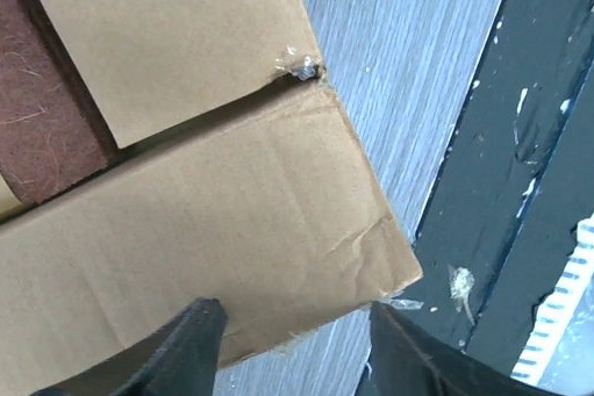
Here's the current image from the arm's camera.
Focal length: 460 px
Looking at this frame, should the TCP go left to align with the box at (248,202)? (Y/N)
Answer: Y
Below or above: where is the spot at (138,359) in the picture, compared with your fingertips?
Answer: below
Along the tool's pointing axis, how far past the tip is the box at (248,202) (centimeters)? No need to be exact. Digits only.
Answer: 3
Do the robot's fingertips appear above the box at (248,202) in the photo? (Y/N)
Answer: N
